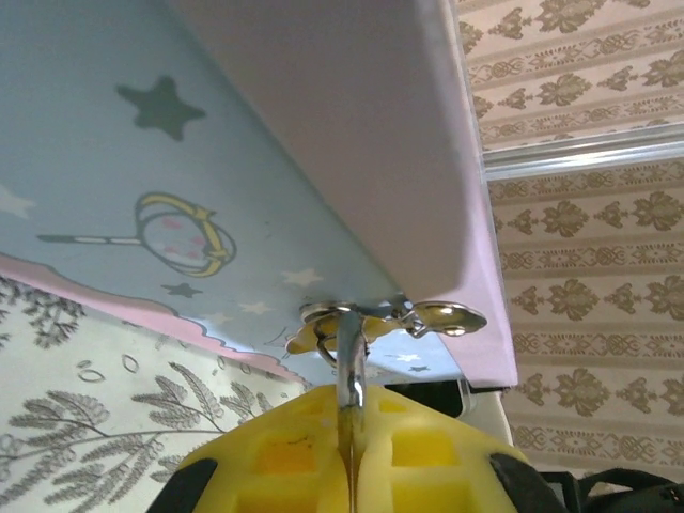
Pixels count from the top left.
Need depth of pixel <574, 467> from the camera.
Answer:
584 mm
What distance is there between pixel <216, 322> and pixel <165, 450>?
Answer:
44 mm
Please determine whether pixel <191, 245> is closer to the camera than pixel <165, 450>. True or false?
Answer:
true
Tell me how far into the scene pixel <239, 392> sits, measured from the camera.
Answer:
143 mm
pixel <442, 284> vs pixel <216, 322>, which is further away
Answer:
pixel <216, 322>
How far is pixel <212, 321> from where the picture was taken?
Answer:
97 mm
